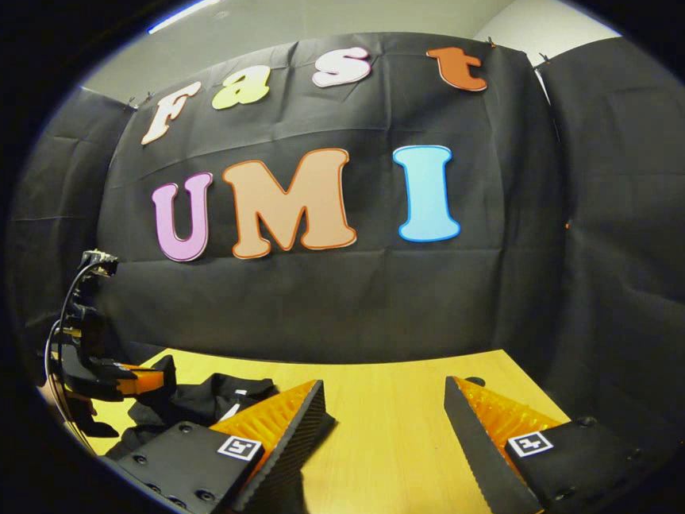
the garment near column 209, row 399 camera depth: 47.0cm
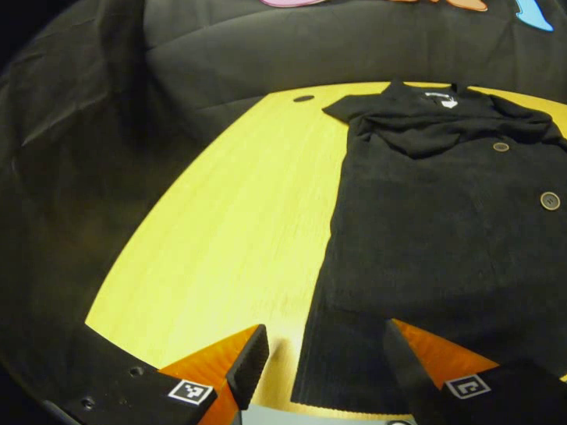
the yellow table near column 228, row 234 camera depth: 23.2cm
